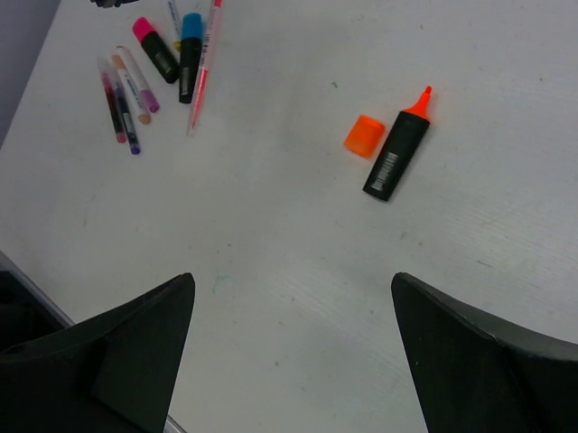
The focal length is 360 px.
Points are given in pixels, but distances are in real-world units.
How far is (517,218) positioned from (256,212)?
22.5cm

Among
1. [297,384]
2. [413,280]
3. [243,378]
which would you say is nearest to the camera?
[413,280]

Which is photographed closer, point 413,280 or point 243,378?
point 413,280

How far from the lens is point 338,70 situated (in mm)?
338

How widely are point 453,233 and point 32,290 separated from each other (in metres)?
0.534

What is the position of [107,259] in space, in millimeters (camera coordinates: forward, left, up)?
(435, 233, -46)

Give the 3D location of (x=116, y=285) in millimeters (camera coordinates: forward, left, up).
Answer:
(422, 216, -76)

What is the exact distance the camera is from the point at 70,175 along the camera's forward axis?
487mm

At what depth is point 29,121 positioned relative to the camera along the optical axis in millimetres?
547

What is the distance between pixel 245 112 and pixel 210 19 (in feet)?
0.452

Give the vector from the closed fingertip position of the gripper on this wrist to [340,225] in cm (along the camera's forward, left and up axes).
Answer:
(16.7, -4.1, 1.5)

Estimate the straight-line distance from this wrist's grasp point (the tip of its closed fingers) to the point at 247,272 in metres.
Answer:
0.207

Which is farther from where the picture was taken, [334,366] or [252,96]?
[252,96]

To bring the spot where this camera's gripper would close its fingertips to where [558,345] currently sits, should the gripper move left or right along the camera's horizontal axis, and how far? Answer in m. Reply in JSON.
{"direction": "right", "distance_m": 0.057}

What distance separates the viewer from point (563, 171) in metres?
0.252

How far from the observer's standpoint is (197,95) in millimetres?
405

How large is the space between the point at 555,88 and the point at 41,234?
2.019 ft

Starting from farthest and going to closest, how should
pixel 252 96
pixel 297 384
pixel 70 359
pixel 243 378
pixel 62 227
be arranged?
pixel 62 227 > pixel 252 96 > pixel 243 378 > pixel 297 384 > pixel 70 359

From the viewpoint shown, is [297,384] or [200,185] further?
[200,185]

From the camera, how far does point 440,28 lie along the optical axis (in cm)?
30.3

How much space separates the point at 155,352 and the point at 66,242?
1.480ft

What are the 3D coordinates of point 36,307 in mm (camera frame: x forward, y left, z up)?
(463, 343, -112)

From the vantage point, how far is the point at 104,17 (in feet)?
1.649

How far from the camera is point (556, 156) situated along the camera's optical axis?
0.255m

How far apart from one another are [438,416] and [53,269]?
527mm

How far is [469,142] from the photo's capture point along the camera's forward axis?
28.1 cm

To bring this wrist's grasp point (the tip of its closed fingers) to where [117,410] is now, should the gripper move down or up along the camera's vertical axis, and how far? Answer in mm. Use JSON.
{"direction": "down", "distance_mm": 28}
